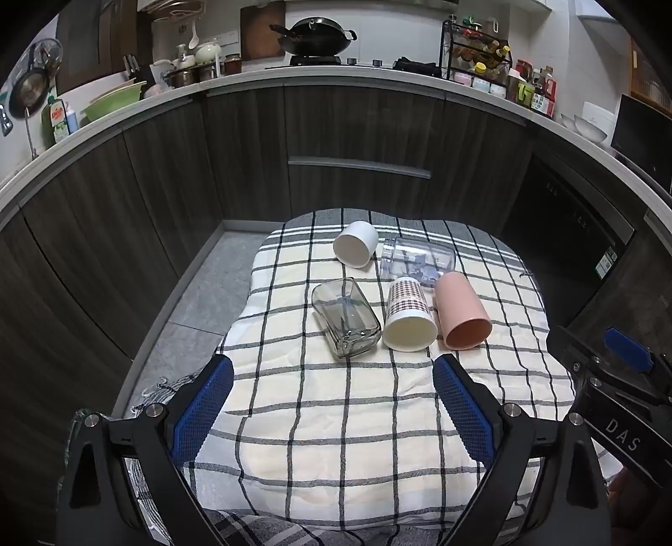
If the image were flipped left-to-right, on which side of the pink cup @ (x=463, y=317) would the white cup @ (x=355, y=243) be, right or left?
right

Suppose the white cup @ (x=355, y=243) slid a tiny bit left within the picture. Would its on-screen distance from the pink cup @ (x=463, y=317) grow?
yes

